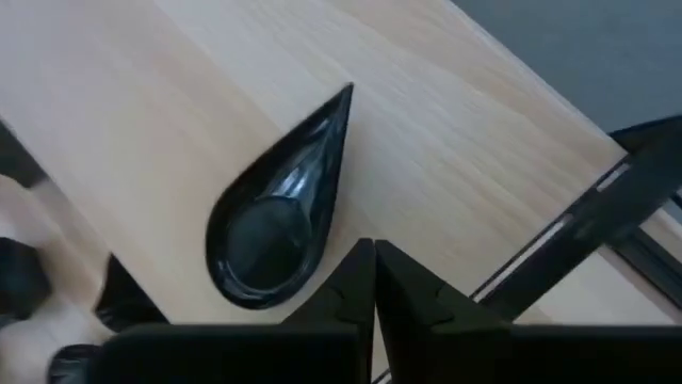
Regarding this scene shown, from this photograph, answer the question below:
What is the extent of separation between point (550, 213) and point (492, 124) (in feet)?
0.139

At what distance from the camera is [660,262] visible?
0.773 feet

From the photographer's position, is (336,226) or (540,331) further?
(336,226)

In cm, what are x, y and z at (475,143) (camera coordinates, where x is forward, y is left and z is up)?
(14.3, -5.8, 2.1)

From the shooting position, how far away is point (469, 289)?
14.3 centimetres

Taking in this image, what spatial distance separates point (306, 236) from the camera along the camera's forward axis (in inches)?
5.33

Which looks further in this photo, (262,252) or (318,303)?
(262,252)

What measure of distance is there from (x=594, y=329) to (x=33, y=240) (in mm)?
502

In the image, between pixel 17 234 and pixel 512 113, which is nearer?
pixel 512 113

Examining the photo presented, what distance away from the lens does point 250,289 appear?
0.140 m

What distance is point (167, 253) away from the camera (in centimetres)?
17.2

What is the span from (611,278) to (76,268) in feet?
1.638

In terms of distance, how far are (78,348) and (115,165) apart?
0.292 meters

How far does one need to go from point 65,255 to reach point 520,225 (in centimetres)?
43.8

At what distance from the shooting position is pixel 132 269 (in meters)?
0.177

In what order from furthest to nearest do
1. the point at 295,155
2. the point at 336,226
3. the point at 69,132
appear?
1. the point at 69,132
2. the point at 336,226
3. the point at 295,155

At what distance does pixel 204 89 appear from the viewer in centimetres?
16.9

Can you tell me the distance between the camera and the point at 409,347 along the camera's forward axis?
0.230ft

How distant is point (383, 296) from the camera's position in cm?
8.9

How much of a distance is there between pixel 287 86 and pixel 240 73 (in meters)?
0.025

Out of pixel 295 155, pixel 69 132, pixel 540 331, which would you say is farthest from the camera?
pixel 69 132

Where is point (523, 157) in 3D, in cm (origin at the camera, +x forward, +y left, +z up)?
(13.9, -7.6, 1.5)

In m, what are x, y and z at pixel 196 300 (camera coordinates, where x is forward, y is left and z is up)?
(0.168, 0.068, -0.051)
